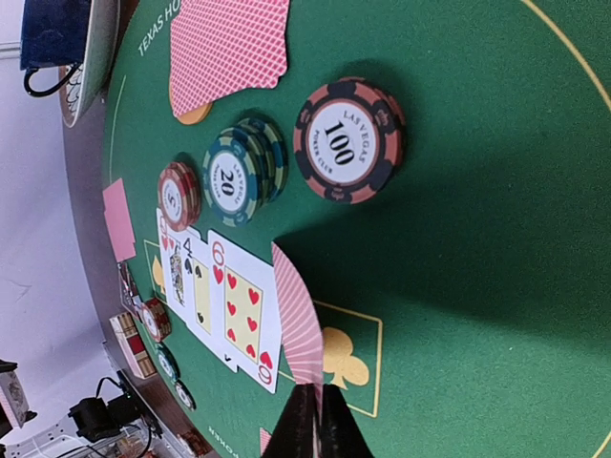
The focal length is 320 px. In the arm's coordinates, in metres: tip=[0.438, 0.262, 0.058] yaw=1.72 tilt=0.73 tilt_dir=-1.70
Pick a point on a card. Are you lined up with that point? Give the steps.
Card: at (242, 281)
Where the gripper would land, going straight down: (379, 346)
Gap right in the picture ≈ -0.081 m
Gap up in the picture ≈ 0.008 m
Picture right, in the arm's axes = (cos(yaw), sin(yaw)) = (cos(1.72), sin(1.72)) = (-0.149, 0.989)
Picture up, in the arm's axes = (-sin(yaw), cos(yaw)) = (-0.989, -0.149)
Move = gap right × picture right + gap up × picture up = -0.081 × (-0.149, 0.989) + 0.008 × (-0.989, -0.149) = (0.004, -0.081) m
Target = tip + move = (0.438, 0.262) + (0.004, -0.081) = (0.442, 0.181) m
Distance to move = √(0.004² + (-0.081)²) = 0.081 m
Lined up (within 0.02 m)? 0.081 ≥ 0.02, so no
